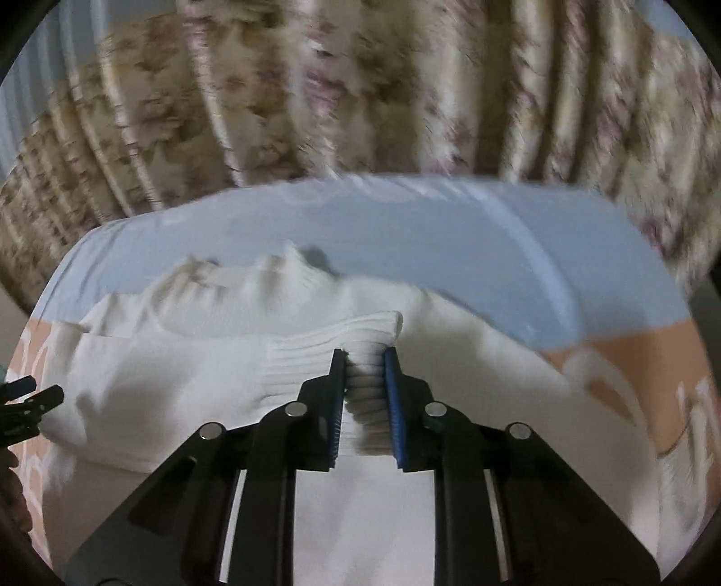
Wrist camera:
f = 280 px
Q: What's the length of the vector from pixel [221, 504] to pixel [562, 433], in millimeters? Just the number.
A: 180
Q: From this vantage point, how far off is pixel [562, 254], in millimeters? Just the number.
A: 212
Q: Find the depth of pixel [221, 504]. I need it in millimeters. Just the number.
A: 43
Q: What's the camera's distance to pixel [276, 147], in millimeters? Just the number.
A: 521
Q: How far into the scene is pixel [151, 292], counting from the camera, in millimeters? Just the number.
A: 216
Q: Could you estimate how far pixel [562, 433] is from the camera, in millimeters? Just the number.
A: 121
